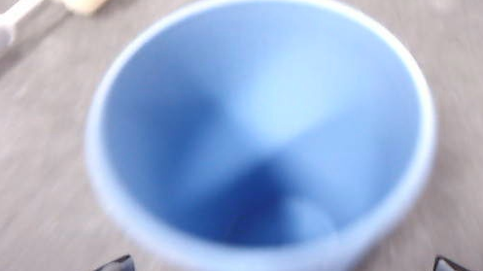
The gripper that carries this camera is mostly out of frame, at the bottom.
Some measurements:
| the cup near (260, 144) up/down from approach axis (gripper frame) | up by 2.7 cm |
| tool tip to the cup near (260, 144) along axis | 4.0 cm |
